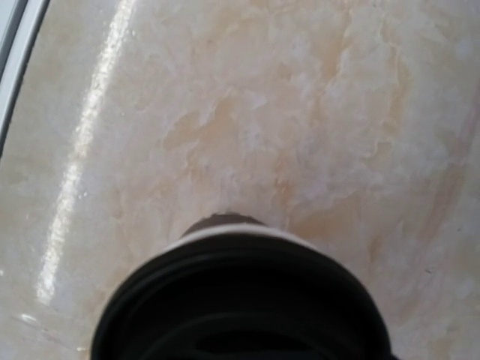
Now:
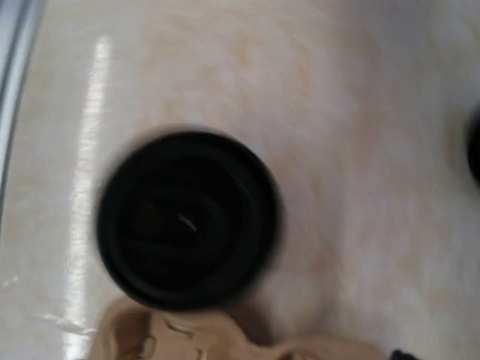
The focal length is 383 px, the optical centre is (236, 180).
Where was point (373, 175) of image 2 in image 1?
[437, 243]
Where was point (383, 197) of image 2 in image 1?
[439, 270]
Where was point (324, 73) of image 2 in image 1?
[420, 109]
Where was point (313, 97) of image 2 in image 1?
[400, 136]
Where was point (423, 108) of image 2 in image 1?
out of view
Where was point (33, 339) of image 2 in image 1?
[14, 341]
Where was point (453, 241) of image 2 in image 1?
out of view
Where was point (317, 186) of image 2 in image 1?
[374, 244]
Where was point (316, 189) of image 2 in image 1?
[372, 248]
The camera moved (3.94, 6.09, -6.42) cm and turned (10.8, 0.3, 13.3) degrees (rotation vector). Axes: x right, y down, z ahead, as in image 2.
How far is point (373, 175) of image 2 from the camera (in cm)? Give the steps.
Match in image 1: (437, 243)
Lens distortion: too large to triangulate
Estimated depth ≈ 30.4 cm
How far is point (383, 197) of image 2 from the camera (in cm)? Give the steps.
Match in image 1: (439, 270)
Lens distortion: too large to triangulate
Estimated depth ≈ 30.2 cm
